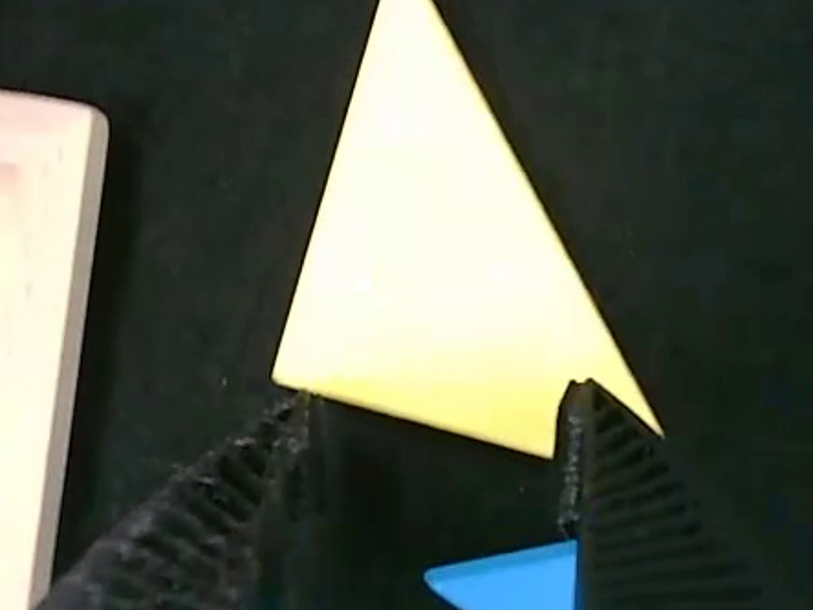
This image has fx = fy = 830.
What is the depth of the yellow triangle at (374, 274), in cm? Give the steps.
True size ≈ 4.6 cm
Edge pixels: (286, 322), (533, 189)
Size in the image = √((533 - 286)² + (322 - 189)²) = 281 px
Distance from the camera = focal length × true size / size in the image = 830 × 4.6 / 281 = 13.6 cm
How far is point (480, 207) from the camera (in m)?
0.136
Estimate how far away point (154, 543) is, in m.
0.096
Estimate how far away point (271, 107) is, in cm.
13.6
